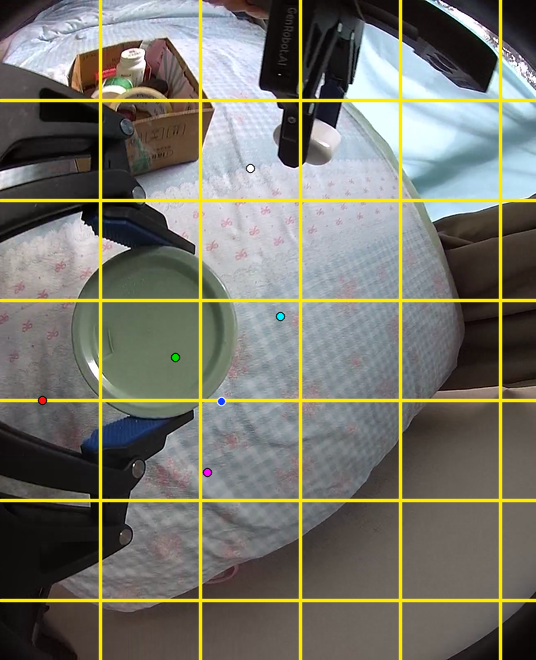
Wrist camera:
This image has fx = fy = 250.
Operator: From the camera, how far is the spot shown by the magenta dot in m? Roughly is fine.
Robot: 0.25m.
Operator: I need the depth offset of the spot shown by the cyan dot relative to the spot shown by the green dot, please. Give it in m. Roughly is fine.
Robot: 0.21m.
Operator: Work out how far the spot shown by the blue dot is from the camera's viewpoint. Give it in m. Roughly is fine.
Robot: 0.27m.
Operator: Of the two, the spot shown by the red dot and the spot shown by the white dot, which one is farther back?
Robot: The spot shown by the white dot.
